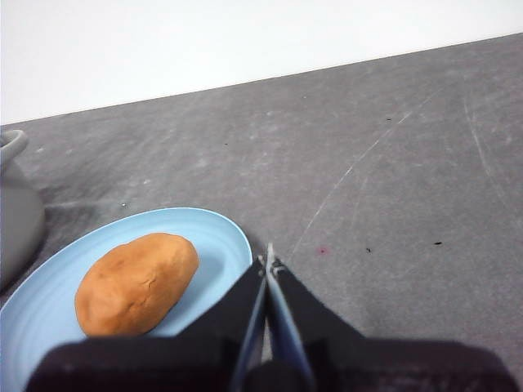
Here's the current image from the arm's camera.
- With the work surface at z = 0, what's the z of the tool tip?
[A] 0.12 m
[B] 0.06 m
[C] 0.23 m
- [A] 0.12 m
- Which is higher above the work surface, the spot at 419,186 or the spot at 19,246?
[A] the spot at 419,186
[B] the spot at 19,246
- [B] the spot at 19,246
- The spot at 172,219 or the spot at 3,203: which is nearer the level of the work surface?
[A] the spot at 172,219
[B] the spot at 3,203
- [A] the spot at 172,219
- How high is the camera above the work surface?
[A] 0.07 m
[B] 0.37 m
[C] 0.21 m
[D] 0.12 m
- [C] 0.21 m
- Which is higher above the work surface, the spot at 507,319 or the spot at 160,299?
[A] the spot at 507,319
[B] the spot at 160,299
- [B] the spot at 160,299
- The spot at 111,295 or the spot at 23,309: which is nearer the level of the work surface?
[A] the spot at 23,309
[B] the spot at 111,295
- [A] the spot at 23,309
